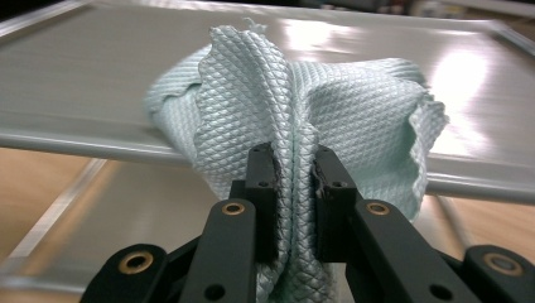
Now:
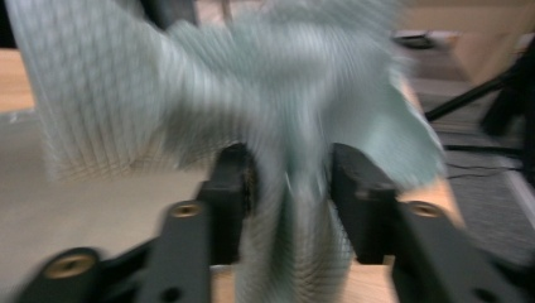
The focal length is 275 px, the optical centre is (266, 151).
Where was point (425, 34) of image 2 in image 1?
out of view
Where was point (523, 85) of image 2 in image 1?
out of view
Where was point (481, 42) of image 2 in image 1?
out of view
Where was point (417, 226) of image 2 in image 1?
on the gripper
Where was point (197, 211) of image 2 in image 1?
on the gripper
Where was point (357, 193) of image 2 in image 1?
on the gripper
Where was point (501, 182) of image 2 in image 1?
out of view
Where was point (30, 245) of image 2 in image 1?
hidden
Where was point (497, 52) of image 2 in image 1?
out of view
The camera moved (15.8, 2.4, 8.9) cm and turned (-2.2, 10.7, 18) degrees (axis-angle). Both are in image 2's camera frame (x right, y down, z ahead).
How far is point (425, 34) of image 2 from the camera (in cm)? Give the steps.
Same point in image 1: out of view, so can't triangulate
Depth by eye ~ 211.0 cm
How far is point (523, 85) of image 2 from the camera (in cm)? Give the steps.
Same point in image 1: out of view, so can't triangulate
Depth by eye ~ 107.0 cm
